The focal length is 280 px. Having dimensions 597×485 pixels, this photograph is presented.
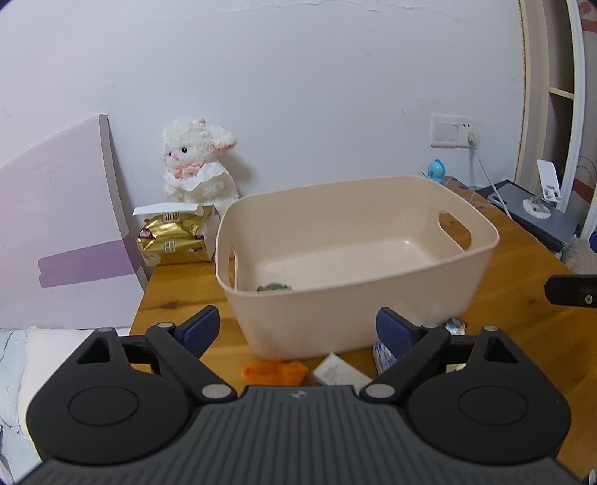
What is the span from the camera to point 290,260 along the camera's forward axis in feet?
1.410

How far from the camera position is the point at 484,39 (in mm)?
487

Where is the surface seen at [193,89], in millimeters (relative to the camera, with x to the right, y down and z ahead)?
(-231, -333, 503)

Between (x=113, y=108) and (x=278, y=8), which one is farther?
(x=113, y=108)

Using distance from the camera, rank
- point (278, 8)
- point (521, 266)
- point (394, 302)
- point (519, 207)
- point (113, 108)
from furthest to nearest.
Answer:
point (519, 207) → point (113, 108) → point (278, 8) → point (521, 266) → point (394, 302)

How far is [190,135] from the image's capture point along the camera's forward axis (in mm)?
471

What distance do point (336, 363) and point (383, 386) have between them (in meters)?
0.221

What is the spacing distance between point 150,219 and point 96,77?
1.302ft

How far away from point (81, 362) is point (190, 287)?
0.362 meters

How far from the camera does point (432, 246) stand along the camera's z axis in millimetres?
395

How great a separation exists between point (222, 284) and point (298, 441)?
189mm

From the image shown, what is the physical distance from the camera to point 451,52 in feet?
1.687

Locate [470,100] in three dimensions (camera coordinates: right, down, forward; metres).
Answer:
(0.472, -0.396, 0.593)

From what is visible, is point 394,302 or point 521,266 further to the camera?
point 521,266

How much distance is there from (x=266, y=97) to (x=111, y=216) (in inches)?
17.19

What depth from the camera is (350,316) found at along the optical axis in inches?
9.32

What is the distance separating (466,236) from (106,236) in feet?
2.506

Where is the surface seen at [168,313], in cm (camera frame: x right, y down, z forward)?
(-19.1, 10.0, 36.4)

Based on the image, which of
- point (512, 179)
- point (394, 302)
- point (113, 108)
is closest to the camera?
point (394, 302)

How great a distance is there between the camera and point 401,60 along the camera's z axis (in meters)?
0.525

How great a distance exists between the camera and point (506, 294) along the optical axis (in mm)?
321

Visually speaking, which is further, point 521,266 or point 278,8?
point 278,8

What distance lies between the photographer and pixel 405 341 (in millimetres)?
108
